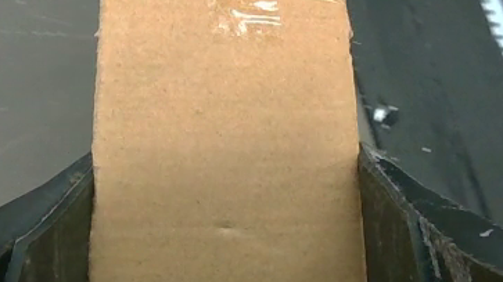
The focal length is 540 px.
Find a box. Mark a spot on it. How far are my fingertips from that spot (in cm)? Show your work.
Where the fingertips would meet: at (235, 157), depth: about 14.9 cm
Box: at (229, 274), depth: about 11.2 cm
Ahead = object depth - fingertip depth = 11.2 - 14.9 = -3.7 cm
Right of the fingertips: about -0.1 cm
Down from the fingertips: about 2.0 cm
Straight-line distance = sqrt(ahead^2 + right^2 + down^2) = sqrt((-3.7)^2 + (-0.1)^2 + 2.0^2) = 4.2 cm
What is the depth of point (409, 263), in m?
0.095
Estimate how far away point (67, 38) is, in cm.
48.8
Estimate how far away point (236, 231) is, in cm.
11.5
